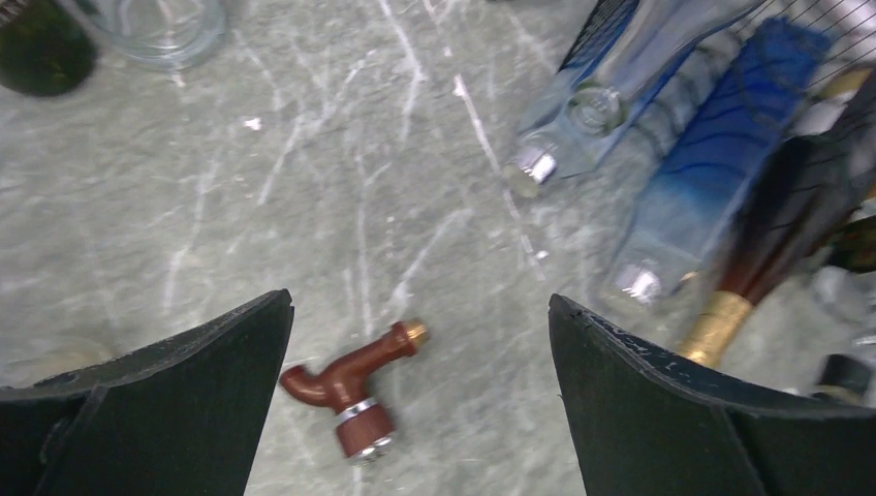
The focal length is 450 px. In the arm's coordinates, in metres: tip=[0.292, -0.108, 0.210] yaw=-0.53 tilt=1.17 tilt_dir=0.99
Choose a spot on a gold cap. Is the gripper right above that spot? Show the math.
Gold cap: at (707, 341)
Spot straight below the gripper: (397, 343)
Error right in the image ≈ 0.227 m
Error up in the image ≈ 0.004 m
Image right, in the arm's axes = (cos(yaw), sin(yaw)) = (cos(-0.53), sin(-0.53)) = (0.863, -0.506)
Image up, in the arm's axes = (-sin(yaw), cos(yaw)) = (0.506, 0.863)
Move = error right × image right + error up × image up = 0.227 × (0.863, -0.506) + 0.004 × (0.506, 0.863) = (0.198, -0.111) m
Goal = tip + move = (0.292, -0.108) + (0.198, -0.111) = (0.490, -0.219) m
Length of the move = √(0.198² + (-0.111)²) = 0.227 m
Lined up (within 0.02 m)? 0.227 ≥ 0.02, so no
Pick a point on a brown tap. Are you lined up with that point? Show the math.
Brown tap: at (333, 390)
Spot straight below the gripper: (397, 343)
Error right in the image ≈ -0.042 m
Error up in the image ≈ -0.033 m
Image right, in the arm's axes = (cos(yaw), sin(yaw)) = (cos(-0.53), sin(-0.53)) = (0.863, -0.506)
Image up, in the arm's axes = (-sin(yaw), cos(yaw)) = (0.506, 0.863)
Move = error right × image right + error up × image up = -0.042 × (0.863, -0.506) + (-0.033) × (0.506, 0.863) = (-0.053, -0.007) m
Goal = tip + move = (0.292, -0.108) + (-0.053, -0.007) = (0.239, -0.115) m
Length of the move = √((-0.053)² + (-0.007)²) = 0.053 m
Lined up (within 0.02 m)? 0.053 ≥ 0.02, so no
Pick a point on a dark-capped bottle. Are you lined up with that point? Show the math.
Dark-capped bottle: at (47, 45)
Spot straight below the gripper: (397, 343)
Error right in the image ≈ -0.253 m
Error up in the image ≈ 0.194 m
Image right, in the arm's axes = (cos(yaw), sin(yaw)) = (cos(-0.53), sin(-0.53)) = (0.863, -0.506)
Image up, in the arm's axes = (-sin(yaw), cos(yaw)) = (0.506, 0.863)
Move = error right × image right + error up × image up = -0.253 × (0.863, -0.506) + 0.194 × (0.506, 0.863) = (-0.120, 0.295) m
Goal = tip + move = (0.292, -0.108) + (-0.120, 0.295) = (0.172, 0.187) m
Length of the move = √((-0.120)² + 0.295²) = 0.318 m
Lined up (within 0.02 m)? 0.318 ≥ 0.02, so no
